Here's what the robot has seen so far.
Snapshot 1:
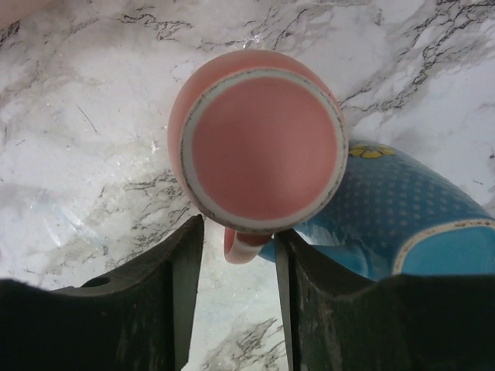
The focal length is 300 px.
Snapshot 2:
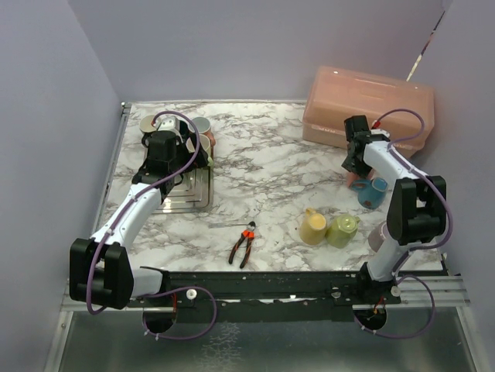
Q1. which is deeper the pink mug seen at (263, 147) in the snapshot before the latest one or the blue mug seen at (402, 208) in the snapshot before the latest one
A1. blue mug

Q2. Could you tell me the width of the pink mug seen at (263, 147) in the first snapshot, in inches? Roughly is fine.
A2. 2

